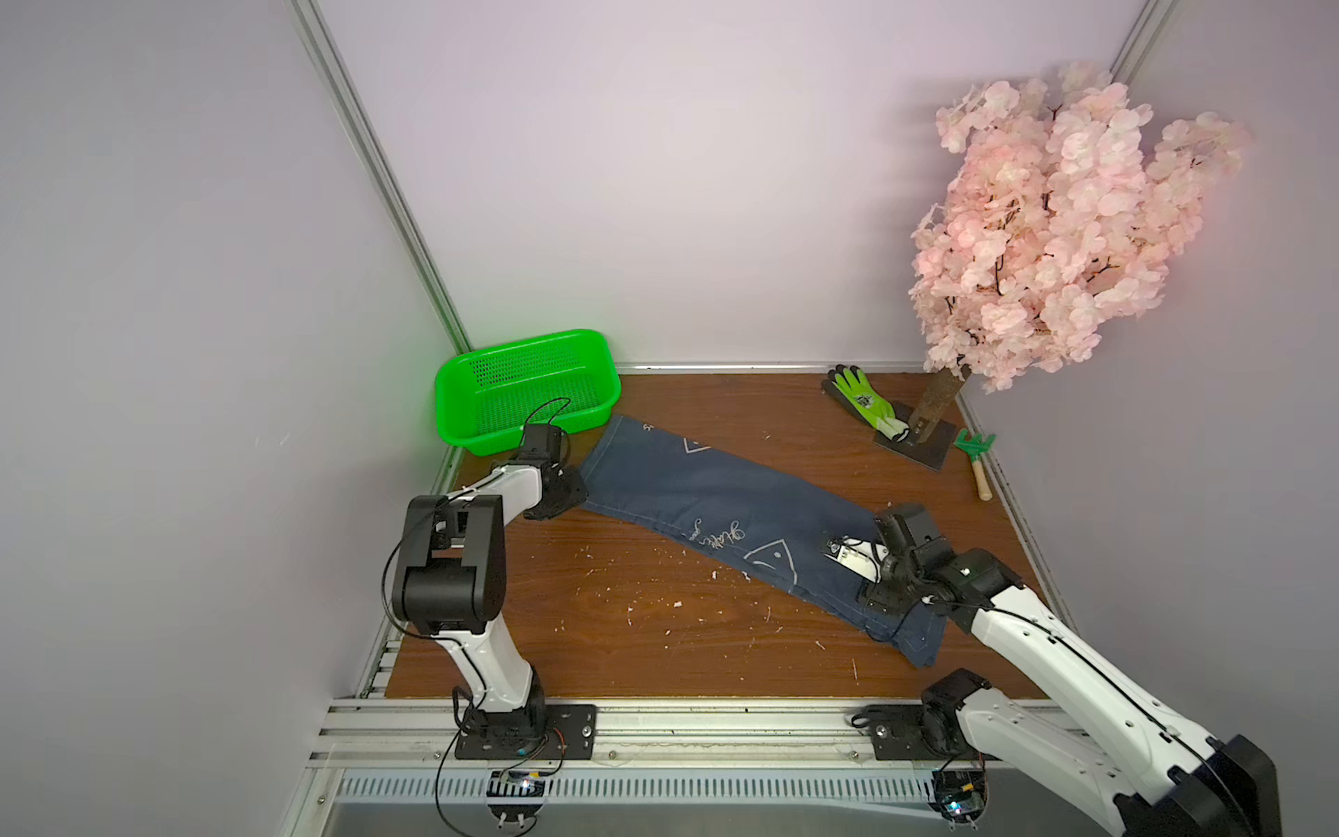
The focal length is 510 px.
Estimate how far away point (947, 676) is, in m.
0.692
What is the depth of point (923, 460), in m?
1.061
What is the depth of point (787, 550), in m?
0.912
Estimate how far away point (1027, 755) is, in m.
0.544
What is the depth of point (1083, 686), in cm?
45.4
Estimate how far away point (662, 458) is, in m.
1.086
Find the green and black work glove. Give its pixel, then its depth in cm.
(886, 419), 110.4 cm
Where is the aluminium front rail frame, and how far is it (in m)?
(645, 748), 0.743 m
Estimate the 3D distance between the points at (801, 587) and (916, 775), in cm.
29.2
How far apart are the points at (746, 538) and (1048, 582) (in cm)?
57.1
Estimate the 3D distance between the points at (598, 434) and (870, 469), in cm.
57.8
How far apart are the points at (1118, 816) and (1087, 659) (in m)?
0.131
